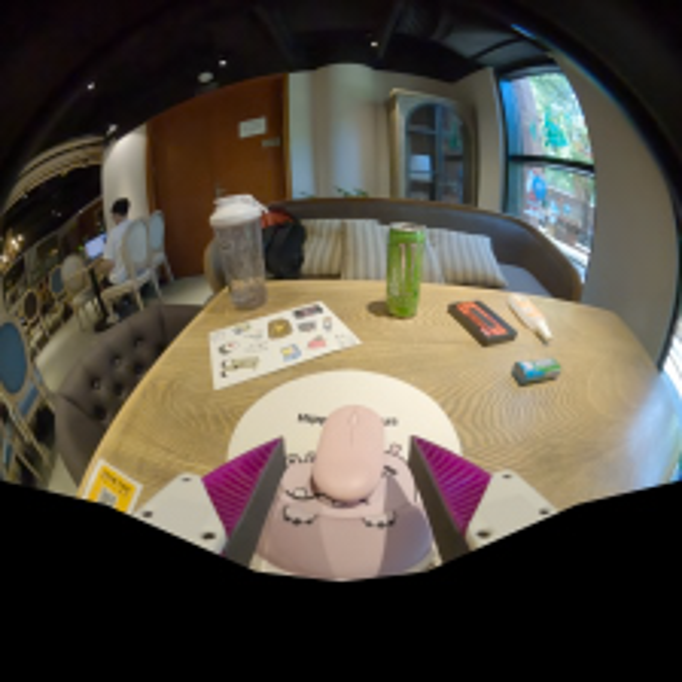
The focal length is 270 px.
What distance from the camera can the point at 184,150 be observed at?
79.86 inches

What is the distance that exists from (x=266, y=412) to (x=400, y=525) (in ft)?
0.601

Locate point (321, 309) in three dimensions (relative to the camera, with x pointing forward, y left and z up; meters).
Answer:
(0.474, 0.036, 0.056)

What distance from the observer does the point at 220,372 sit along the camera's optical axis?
0.340m

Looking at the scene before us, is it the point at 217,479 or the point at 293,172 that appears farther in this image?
the point at 293,172

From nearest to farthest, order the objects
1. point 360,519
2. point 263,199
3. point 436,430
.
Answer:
point 360,519 < point 436,430 < point 263,199

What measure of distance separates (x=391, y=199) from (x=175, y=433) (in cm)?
149.2

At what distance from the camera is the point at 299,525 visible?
0.164m

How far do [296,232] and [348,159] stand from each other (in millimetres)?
1589

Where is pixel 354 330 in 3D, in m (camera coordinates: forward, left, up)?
(0.415, -0.021, 0.016)

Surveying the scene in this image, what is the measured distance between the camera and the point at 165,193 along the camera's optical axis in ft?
7.462

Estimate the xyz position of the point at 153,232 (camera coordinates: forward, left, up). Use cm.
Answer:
(210.4, 198.1, 113.3)

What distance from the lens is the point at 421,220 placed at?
1297mm

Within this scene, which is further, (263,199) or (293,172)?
(263,199)

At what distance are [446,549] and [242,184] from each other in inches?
122.84

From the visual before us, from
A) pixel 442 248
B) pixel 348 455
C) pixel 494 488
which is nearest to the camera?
pixel 494 488

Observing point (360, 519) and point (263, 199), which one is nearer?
point (360, 519)

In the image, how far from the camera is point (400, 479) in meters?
0.206

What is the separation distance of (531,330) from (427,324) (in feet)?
0.688

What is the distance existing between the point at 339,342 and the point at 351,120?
2753 millimetres

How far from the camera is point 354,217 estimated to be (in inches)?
53.89

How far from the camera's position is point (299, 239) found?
131.5 centimetres

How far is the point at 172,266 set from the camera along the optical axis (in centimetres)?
277.4
